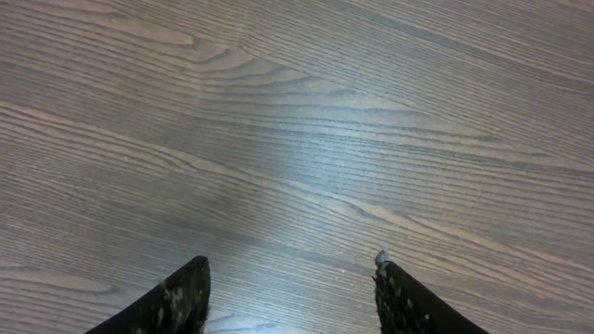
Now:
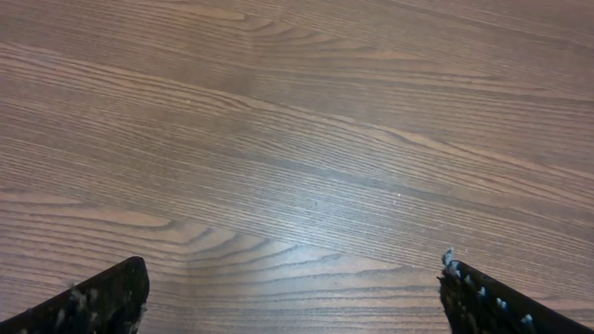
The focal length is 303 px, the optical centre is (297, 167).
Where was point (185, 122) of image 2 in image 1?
[122, 184]
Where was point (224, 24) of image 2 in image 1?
[166, 51]
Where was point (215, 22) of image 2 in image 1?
[156, 48]
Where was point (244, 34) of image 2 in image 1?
[191, 68]
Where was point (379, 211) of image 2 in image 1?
[319, 287]
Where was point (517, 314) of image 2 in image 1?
on the gripper
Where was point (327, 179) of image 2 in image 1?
[271, 252]
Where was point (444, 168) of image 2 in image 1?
[398, 245]
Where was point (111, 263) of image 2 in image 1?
[59, 322]
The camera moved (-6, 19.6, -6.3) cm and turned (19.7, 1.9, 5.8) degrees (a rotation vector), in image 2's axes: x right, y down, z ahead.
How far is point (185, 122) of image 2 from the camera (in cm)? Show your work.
Match in image 1: (122, 184)
Lens distortion: small
Corrected for the turn = (122, 184) rotated by (-19.7, -1.9, -5.8) degrees = (99, 318)
Disparity in y = 318 - 122 = 196 px
Pixels from centre = 318 - 167 = 151 px
Depth = (focal length · move down - pixels from centre · move ahead) / disparity = (303 · 19.6 - 151 · (-6.3)) / 196 = (5938.8 - (-951.3)) / 196 = 6890.1 / 196 = 35.2 cm
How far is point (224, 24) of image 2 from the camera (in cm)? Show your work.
Match in image 1: (166, 51)
Lens distortion: small
Corrected for the turn = (166, 51) rotated by (-19.7, -1.9, -5.8) degrees = (157, 173)
Disparity in y = 173 - 24 = 149 px
Pixels from centre = 173 - 167 = 6 px
Depth = (focal length · move down - pixels from centre · move ahead) / disparity = (303 · 19.6 - 6 · (-6.3)) / 149 = (5938.8 - (-37.8)) / 149 = 5976.6 / 149 = 40.1 cm
